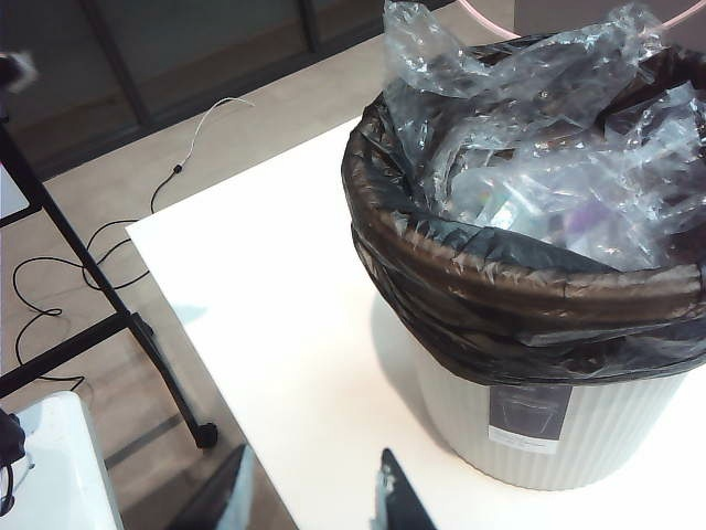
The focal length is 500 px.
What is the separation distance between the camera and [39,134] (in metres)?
2.438

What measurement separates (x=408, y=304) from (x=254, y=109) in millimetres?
2632

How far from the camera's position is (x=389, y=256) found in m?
0.245

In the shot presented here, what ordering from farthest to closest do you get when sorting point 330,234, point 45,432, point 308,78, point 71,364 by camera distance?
point 308,78 > point 71,364 > point 330,234 > point 45,432

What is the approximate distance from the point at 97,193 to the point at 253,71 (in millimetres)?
1107

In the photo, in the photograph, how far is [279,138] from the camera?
243.4 cm

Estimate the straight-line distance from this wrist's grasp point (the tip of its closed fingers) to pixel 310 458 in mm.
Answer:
367

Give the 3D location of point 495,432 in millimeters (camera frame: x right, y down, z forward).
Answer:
(91, 112, 335)

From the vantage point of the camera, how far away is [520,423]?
1.028 feet

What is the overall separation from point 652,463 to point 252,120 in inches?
99.16

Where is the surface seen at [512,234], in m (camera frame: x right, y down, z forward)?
(0.072, -0.013, 0.236)

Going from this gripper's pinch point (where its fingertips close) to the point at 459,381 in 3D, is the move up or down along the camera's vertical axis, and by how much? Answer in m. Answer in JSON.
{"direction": "down", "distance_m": 0.037}

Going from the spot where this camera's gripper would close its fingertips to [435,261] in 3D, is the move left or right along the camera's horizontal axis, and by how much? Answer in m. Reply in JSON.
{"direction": "right", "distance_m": 0.043}

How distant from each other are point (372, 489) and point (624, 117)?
1.065 feet

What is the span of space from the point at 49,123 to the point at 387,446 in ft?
8.711

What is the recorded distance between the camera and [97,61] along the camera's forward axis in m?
2.423

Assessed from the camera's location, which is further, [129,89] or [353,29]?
[353,29]

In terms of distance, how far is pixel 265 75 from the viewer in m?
2.869

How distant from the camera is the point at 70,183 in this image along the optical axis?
242.8 cm

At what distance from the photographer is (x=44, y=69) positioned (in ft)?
7.612

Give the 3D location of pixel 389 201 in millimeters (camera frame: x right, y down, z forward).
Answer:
(16, -33, 263)

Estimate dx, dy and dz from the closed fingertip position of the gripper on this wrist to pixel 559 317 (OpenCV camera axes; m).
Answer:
(0.090, -0.015, 0.107)

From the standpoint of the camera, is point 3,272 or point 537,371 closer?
point 537,371

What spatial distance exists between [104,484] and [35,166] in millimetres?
2509

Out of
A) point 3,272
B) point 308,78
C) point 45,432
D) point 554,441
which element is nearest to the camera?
point 554,441

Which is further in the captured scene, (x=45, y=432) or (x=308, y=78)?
(x=308, y=78)

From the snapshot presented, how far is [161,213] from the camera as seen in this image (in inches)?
29.26
